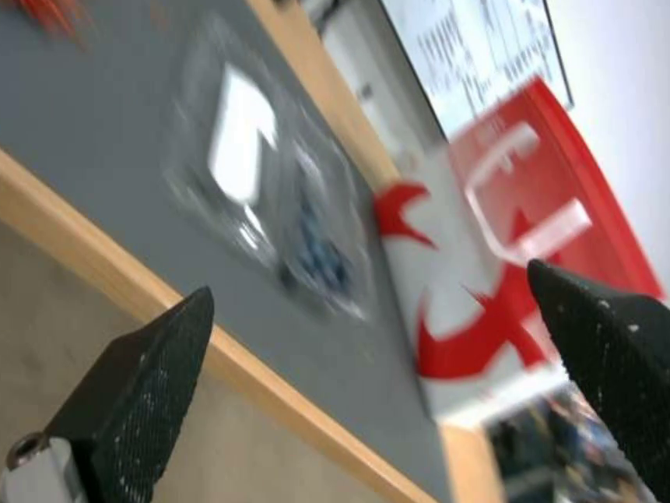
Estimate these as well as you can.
further back: point x=20, y=181 or point x=563, y=75: point x=563, y=75
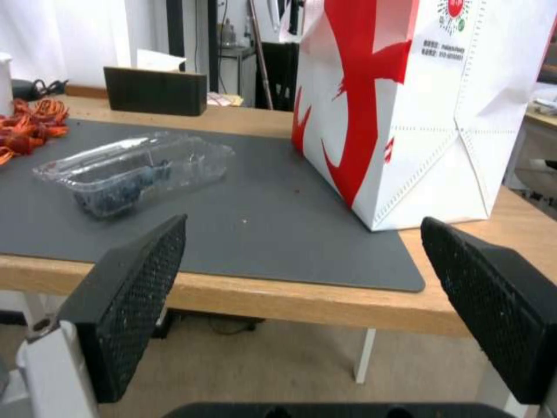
further back: point x=246, y=82 or point x=194, y=194: point x=246, y=82
